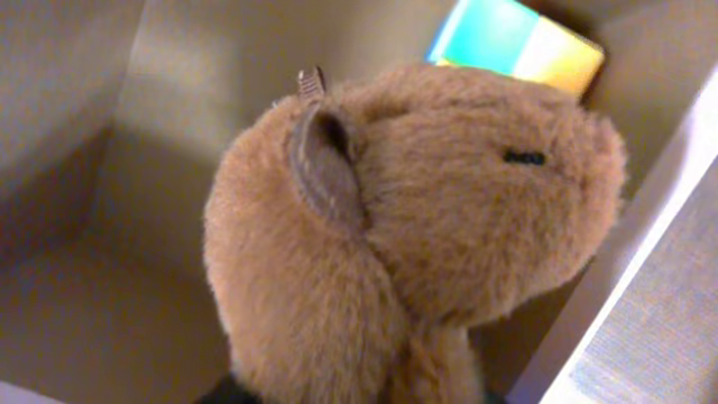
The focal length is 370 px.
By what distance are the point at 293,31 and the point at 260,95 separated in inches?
1.30

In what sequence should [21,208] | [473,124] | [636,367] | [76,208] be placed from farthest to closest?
[636,367] > [76,208] > [21,208] > [473,124]

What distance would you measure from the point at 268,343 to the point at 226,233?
0.023 meters

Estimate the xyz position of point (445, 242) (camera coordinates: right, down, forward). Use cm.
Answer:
(1.7, 0.8, 6.7)

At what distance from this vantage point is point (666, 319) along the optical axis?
0.195 metres

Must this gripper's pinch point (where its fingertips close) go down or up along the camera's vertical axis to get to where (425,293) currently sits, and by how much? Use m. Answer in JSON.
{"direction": "up", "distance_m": 0.017}

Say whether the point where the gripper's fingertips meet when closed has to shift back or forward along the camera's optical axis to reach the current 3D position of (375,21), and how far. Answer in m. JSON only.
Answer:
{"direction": "forward", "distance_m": 0.071}

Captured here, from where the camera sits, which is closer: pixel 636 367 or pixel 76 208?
pixel 76 208

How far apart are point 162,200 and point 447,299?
167mm

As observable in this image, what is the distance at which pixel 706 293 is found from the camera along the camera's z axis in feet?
0.629

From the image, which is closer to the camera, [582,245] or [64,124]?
[582,245]

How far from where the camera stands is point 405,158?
6.9 centimetres

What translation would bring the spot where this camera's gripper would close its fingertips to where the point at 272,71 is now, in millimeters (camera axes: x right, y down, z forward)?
(-39, -96, 77)

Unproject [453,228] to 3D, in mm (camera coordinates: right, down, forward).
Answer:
(18, 5, 68)

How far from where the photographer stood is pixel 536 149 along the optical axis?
2.74 inches

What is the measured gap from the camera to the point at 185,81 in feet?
0.570

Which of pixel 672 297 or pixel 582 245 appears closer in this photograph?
pixel 582 245

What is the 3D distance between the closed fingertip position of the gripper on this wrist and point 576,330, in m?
0.062

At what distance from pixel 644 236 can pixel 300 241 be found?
0.296ft

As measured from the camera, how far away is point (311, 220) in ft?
0.220

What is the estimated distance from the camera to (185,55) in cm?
17.1

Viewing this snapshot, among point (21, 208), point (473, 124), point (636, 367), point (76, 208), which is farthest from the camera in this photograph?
point (636, 367)

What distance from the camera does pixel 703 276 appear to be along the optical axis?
7.47 inches

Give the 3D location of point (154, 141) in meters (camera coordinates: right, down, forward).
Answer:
(-0.100, -0.029, 0.180)

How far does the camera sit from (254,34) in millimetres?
169
